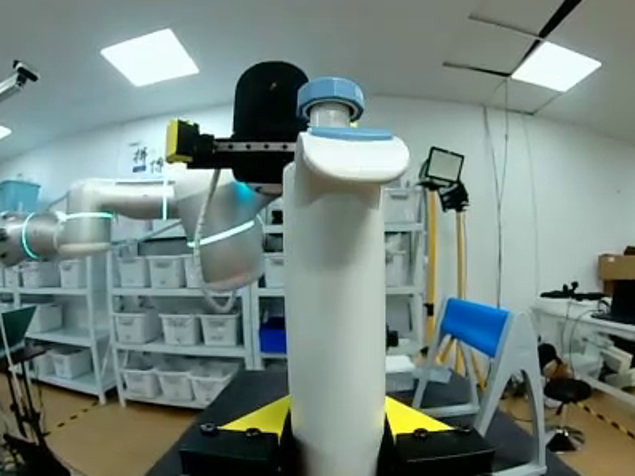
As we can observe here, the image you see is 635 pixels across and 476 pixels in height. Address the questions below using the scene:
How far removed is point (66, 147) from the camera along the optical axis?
3005 mm

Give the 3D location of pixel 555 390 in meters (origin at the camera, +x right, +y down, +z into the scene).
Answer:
(1.372, 0.843, 1.435)

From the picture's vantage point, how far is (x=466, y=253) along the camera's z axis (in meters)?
2.659

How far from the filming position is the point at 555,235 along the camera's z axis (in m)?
2.647

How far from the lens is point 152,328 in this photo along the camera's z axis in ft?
7.838

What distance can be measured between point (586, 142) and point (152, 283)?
438.6 centimetres

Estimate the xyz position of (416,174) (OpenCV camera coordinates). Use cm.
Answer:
(83.1, -55.1, 275.7)

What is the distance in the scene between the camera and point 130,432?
1.770 meters

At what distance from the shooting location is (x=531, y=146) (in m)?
2.748

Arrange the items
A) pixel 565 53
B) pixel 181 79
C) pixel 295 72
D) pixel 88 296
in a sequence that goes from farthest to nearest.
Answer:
1. pixel 181 79
2. pixel 88 296
3. pixel 565 53
4. pixel 295 72

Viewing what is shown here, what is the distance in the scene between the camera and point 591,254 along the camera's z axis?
260.3cm

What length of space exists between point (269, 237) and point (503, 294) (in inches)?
81.43

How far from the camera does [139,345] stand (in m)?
2.192

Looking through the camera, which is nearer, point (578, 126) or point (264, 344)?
point (264, 344)

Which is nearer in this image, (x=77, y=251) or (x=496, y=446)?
(x=496, y=446)

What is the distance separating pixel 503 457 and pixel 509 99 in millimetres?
3138

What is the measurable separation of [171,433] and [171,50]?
2.634 m

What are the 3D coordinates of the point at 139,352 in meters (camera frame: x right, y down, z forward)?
(-1.562, 0.939, 2.519)

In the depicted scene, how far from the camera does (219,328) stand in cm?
226.3

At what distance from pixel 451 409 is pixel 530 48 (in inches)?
96.65

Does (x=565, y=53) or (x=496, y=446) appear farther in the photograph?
(x=565, y=53)

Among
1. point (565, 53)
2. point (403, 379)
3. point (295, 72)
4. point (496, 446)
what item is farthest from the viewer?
point (565, 53)

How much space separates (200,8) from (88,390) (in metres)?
3.019
